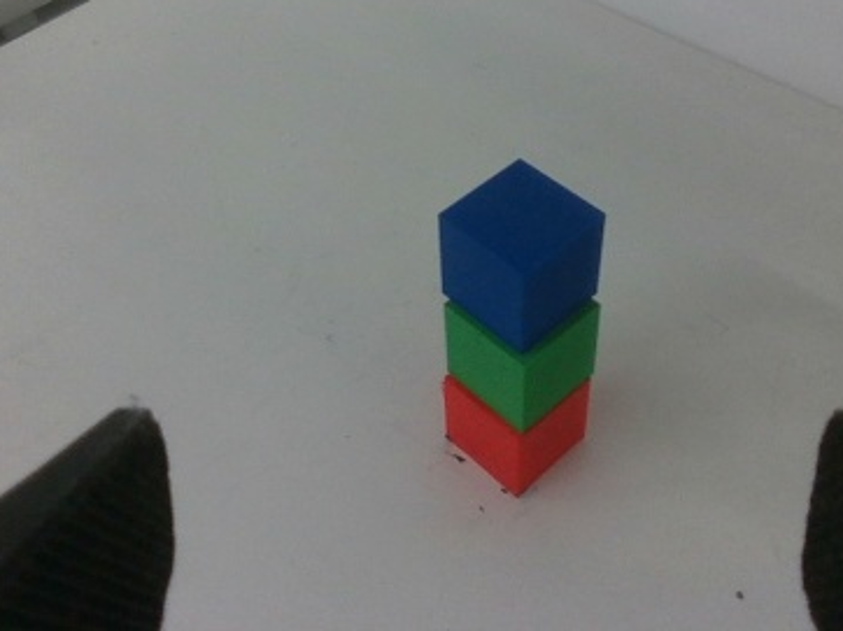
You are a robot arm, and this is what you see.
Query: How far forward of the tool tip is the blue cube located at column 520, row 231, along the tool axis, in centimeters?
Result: 29.3 cm
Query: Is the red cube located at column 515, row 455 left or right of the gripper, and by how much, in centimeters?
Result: 3.1 cm right
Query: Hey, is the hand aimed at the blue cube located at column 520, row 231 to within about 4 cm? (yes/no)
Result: no
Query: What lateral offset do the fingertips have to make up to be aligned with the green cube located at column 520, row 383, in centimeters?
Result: 3.0 cm right
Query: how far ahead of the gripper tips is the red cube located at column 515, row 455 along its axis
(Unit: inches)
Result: 12.5 in
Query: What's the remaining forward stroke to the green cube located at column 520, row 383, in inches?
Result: 11.6 in
